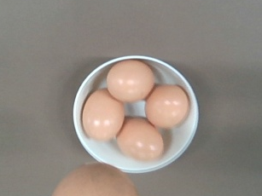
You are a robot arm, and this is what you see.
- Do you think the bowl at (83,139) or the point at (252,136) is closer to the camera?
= bowl at (83,139)
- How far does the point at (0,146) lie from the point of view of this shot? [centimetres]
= 37.9
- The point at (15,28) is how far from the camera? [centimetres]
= 33.8
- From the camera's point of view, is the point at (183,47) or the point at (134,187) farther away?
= point at (183,47)
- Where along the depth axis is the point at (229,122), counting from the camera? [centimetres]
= 37.0
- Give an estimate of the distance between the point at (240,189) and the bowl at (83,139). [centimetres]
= 20.2
